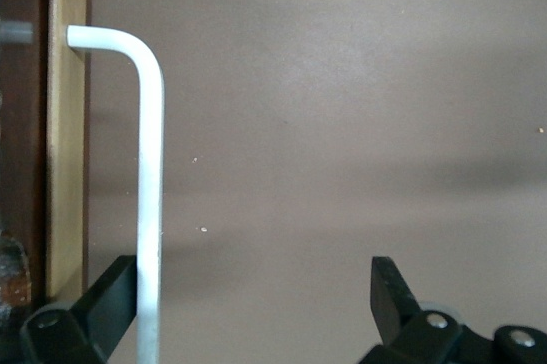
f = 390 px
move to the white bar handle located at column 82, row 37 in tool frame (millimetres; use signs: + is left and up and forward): +59, +99, -22
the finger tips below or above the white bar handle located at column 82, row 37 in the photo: below
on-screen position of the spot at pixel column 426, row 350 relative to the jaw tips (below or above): below
